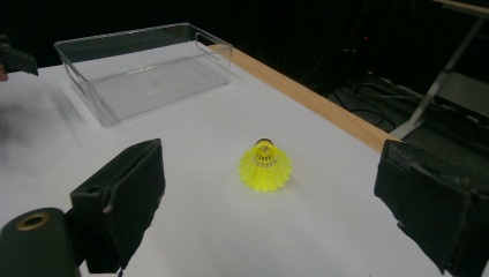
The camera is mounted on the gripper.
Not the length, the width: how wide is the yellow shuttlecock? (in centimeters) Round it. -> 6 centimetres
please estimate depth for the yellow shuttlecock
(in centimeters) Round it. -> 32 centimetres
